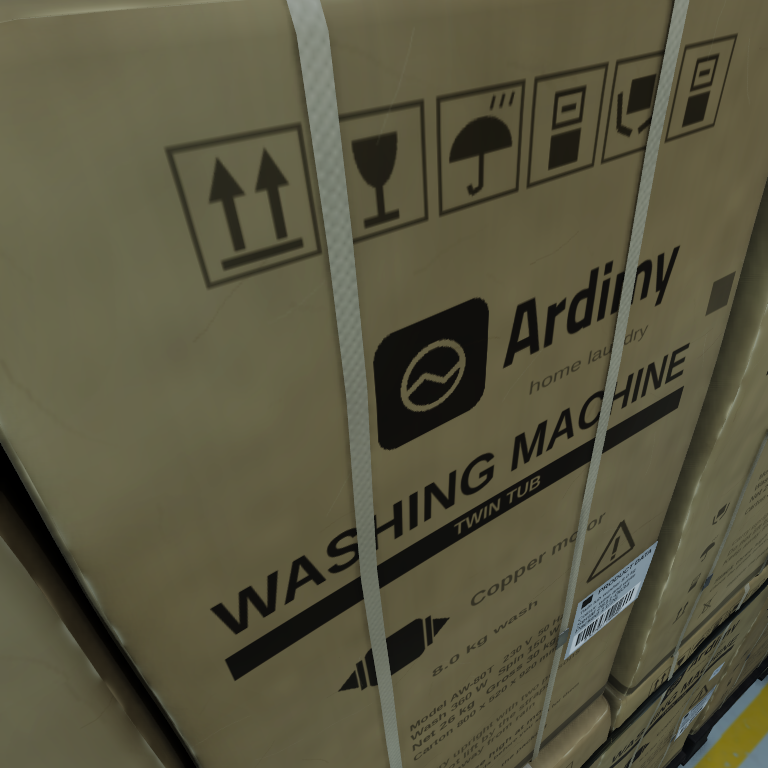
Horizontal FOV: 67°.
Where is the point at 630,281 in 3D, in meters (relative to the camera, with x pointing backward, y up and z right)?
(-0.374, 0.066, 0.159)

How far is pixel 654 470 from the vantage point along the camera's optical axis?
21.55 inches

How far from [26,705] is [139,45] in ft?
0.84

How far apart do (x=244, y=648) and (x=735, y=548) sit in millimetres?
750

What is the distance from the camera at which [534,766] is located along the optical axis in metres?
0.81

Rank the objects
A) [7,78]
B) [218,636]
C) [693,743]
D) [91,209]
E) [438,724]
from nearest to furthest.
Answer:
[7,78]
[91,209]
[218,636]
[438,724]
[693,743]

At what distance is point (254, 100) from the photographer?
19.0cm

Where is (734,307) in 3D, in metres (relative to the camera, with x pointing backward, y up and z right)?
(-0.495, 0.066, 0.300)

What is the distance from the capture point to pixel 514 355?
1.124 feet

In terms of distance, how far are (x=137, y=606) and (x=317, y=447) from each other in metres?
0.11

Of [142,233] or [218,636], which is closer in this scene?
[142,233]

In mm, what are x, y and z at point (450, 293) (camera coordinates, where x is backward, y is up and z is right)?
(-287, 45, 33)

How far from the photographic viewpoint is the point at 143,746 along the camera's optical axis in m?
0.30

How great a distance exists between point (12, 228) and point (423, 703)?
1.592 feet

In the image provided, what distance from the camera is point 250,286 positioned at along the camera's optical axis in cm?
22.2

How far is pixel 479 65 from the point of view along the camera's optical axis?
0.23 meters

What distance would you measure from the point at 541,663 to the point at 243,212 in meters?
0.60

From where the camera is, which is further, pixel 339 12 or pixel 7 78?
pixel 339 12

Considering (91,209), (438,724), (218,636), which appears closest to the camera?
(91,209)

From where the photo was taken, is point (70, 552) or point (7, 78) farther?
point (70, 552)

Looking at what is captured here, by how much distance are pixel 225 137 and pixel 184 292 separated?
55 millimetres

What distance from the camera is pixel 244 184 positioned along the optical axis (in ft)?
0.66

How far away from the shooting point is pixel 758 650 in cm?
157.1
